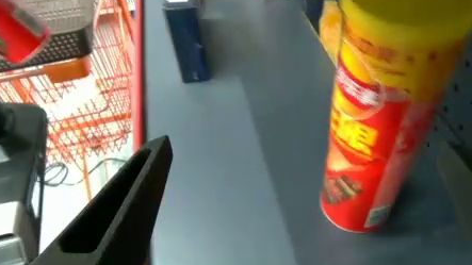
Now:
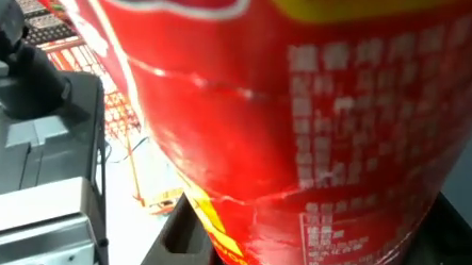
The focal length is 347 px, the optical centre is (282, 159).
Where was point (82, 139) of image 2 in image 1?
[21, 167]
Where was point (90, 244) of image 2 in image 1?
[20, 262]
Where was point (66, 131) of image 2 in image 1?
[7, 159]
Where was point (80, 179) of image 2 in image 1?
[15, 203]
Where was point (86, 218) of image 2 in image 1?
[19, 239]
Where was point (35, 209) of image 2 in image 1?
out of view
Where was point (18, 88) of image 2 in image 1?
out of view
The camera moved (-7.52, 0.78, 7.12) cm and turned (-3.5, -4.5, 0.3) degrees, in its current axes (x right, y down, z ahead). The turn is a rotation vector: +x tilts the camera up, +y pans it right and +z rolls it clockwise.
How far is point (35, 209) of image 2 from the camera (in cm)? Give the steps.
Same point in image 1: out of view, so can't triangulate
Depth ≈ 38.5 cm
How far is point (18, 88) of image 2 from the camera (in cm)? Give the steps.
Same point in image 1: out of view, so can't triangulate
Depth ≈ 42.8 cm
